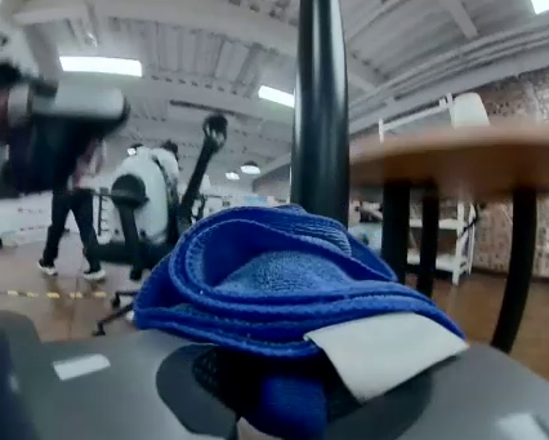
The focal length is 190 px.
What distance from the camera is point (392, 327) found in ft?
0.227

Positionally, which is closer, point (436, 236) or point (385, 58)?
point (436, 236)

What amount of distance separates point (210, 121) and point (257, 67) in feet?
7.582

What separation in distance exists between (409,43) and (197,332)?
3024 millimetres

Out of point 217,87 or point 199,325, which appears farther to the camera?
point 217,87

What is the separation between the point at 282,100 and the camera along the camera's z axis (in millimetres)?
2419

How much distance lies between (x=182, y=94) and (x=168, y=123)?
1.702m

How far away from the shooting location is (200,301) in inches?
3.21

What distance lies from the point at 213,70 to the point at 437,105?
126.60 inches

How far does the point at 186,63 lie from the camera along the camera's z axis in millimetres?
2309

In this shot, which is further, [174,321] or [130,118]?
[130,118]

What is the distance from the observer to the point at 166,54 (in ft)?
6.824

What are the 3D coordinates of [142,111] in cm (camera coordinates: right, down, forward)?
(-296.5, -230.9, 359.2)

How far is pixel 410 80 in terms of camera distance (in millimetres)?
1743

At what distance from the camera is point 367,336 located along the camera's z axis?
0.226 ft

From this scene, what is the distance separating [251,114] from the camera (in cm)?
335.6

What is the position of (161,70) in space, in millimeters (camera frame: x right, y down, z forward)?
(-1830, -2273, 2401)

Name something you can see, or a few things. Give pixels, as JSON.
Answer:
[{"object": "cloth", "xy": [268, 287]}]
